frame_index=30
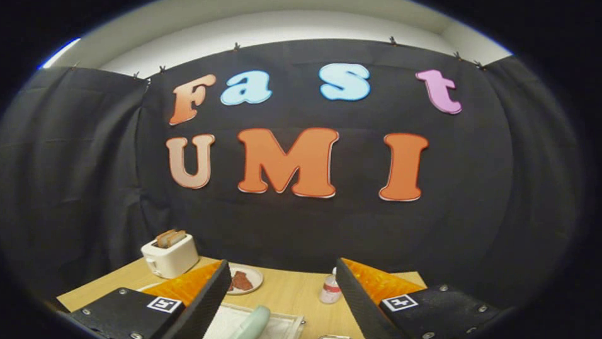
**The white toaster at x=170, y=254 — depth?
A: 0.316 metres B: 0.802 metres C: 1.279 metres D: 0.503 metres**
D

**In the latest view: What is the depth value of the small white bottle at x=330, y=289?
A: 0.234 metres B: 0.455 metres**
B

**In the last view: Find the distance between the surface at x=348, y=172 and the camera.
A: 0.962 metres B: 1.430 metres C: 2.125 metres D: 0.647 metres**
D

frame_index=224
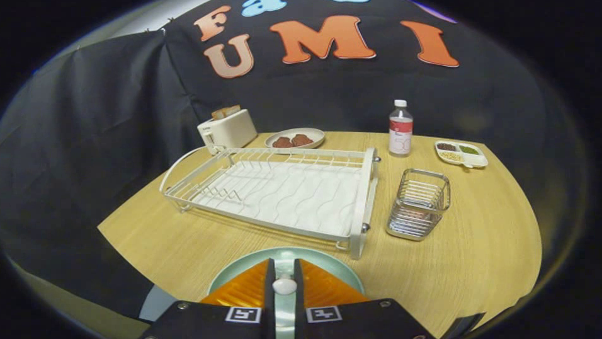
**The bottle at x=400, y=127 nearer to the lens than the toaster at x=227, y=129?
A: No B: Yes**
B

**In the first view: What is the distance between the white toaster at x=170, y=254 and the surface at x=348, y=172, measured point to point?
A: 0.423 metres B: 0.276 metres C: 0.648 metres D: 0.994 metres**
C

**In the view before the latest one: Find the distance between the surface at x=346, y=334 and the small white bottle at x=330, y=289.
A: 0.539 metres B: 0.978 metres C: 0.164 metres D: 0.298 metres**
C

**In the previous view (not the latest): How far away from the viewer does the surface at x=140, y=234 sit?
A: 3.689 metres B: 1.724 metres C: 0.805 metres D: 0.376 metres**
C

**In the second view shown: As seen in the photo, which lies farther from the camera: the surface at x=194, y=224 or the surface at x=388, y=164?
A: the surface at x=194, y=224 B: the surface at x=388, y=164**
B

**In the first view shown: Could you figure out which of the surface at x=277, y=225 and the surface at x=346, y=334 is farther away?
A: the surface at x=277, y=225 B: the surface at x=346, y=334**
A

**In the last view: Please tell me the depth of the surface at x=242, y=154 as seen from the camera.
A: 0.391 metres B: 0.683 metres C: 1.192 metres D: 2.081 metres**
B

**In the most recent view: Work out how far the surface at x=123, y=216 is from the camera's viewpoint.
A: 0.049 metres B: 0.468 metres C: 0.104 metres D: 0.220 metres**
B

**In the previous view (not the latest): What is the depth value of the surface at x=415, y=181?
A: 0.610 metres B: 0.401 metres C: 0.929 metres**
A

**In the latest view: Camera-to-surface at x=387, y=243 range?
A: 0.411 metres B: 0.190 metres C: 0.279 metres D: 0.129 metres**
C

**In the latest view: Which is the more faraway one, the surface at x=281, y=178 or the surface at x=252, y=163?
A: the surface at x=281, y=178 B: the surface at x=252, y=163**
B

